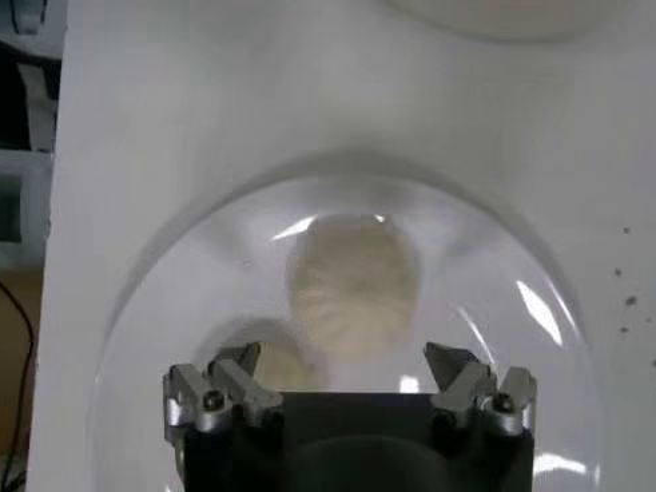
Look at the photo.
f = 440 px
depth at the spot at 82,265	29.2 cm
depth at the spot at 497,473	12.9 cm
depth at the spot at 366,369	29.4 cm
